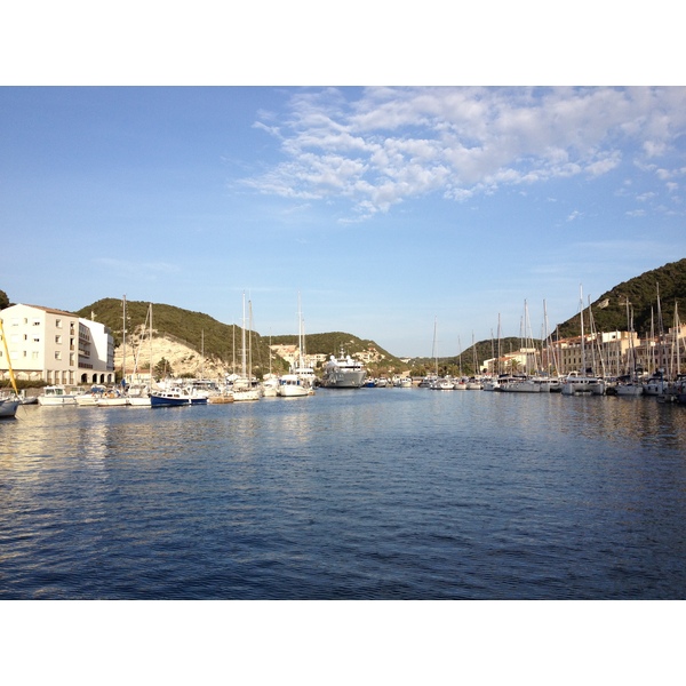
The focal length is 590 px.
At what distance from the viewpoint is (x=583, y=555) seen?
27.6 ft

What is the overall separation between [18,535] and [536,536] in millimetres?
8309

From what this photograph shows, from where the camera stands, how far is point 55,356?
5925 centimetres

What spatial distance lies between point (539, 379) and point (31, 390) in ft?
184

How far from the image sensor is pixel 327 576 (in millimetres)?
7582

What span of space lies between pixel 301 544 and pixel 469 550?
8.22ft

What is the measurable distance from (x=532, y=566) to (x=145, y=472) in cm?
1128

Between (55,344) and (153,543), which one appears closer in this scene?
(153,543)

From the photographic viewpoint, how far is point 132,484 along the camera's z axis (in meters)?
14.3

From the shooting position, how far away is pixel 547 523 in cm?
1027

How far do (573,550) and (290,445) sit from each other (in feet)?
47.8

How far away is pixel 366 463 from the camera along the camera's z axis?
17.5 m

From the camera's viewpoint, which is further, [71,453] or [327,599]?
[71,453]

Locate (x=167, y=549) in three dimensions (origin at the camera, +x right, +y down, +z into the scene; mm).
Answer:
(-2632, 3095, 8875)

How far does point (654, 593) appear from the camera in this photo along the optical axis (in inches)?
278

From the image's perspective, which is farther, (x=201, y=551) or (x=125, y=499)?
(x=125, y=499)

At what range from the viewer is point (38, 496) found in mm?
12492

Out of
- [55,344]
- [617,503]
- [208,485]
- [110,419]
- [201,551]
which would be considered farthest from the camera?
[55,344]

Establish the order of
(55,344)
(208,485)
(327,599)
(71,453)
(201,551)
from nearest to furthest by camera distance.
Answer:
(327,599) < (201,551) < (208,485) < (71,453) < (55,344)

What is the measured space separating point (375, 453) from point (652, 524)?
10575 mm

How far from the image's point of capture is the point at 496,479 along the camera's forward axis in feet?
47.2

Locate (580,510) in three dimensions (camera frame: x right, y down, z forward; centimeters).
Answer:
(446, 315, 1112)

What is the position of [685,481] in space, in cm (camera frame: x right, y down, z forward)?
(786, 319, 1358)
